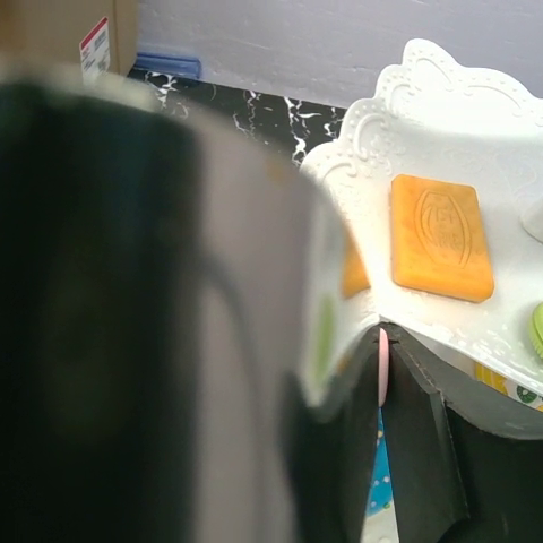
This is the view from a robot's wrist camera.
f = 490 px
Query: Determine whether the yellow slice at (x=438, y=243) is narrower than 6 cm. Write 1 for yes and 0 for no.
Result: 1
Query: How much distance separates the camera from the yellow slice at (x=438, y=243)? Give it in cm.
Result: 18.1 cm
